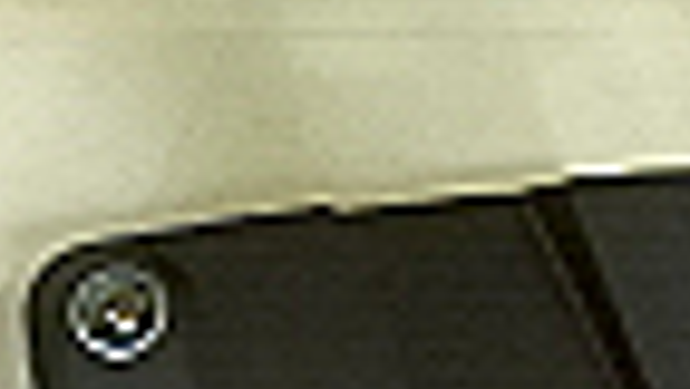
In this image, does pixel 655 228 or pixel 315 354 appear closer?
pixel 315 354

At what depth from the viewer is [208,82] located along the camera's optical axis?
0.954m

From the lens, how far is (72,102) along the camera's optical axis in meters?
0.901

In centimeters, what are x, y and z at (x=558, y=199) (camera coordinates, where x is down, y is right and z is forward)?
(0.4, 17.8, 72.3)

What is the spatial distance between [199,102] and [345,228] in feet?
1.224

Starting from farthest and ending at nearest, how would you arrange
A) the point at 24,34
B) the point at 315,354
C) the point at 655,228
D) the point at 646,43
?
the point at 646,43, the point at 24,34, the point at 655,228, the point at 315,354

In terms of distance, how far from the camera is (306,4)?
1.027 metres

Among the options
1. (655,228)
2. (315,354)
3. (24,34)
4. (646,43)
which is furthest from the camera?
(646,43)

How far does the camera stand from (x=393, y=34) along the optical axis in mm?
1054

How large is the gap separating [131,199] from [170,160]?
5.6cm

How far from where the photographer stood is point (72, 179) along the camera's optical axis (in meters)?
0.876

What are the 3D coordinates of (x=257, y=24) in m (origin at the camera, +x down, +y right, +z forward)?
(-0.189, -0.094, 0.998)

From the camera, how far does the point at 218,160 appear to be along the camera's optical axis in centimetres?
92.7

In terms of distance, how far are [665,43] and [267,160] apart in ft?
2.069

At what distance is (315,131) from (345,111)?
0.044m

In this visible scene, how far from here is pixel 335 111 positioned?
990 mm

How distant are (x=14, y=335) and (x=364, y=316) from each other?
21.0cm

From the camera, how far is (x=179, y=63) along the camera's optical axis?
951 millimetres

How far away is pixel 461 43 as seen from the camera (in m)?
1.084

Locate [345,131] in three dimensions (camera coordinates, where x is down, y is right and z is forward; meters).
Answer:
(-0.070, 0.002, 0.986)

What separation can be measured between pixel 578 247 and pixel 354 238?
199mm

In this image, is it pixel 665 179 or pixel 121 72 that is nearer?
pixel 665 179

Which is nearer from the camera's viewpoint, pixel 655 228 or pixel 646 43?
pixel 655 228
